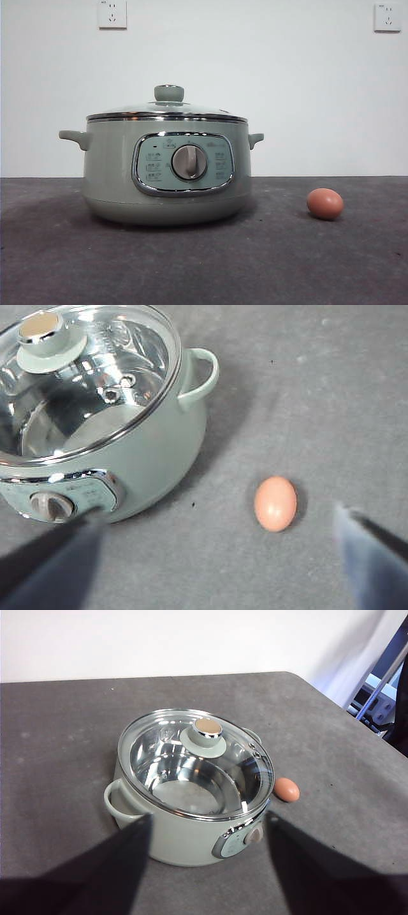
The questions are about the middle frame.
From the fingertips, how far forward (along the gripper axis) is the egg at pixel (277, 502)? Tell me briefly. Approx. 11 inches.
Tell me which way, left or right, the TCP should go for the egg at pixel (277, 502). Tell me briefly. Right, judging by the image.
